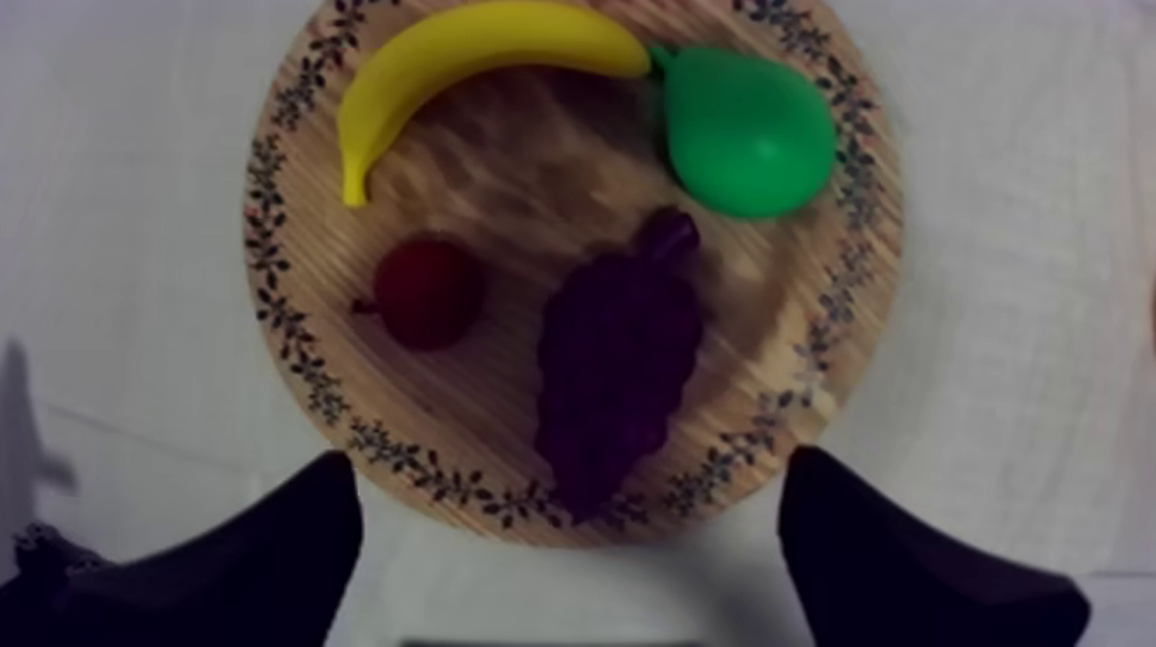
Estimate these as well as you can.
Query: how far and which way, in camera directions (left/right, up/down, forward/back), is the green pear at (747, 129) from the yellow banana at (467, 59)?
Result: 10.5 centimeters to the right / 4.1 centimeters down / 3.2 centimeters back.
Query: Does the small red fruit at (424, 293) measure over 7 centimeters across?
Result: Nope.
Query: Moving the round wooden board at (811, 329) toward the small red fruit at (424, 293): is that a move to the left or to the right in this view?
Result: Left.
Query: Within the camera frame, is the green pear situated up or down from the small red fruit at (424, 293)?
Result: Up.
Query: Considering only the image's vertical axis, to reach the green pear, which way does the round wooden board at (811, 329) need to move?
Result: Up.
